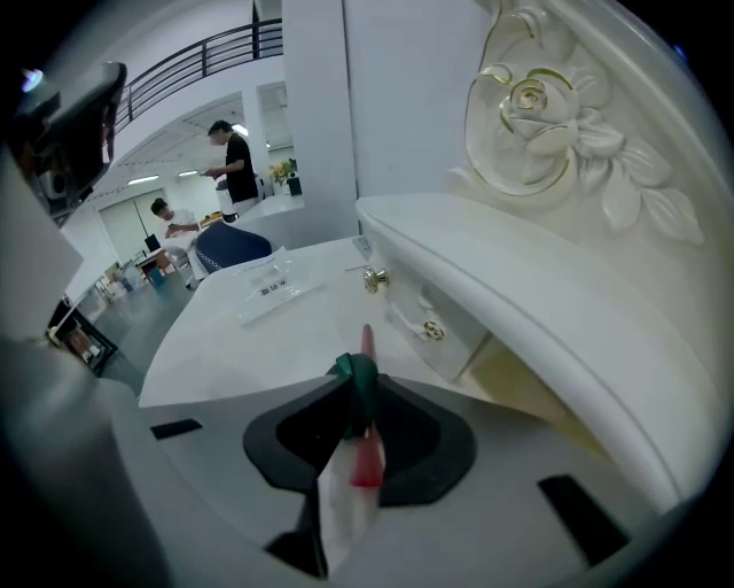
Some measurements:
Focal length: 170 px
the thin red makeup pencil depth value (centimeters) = 15.0
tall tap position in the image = not visible
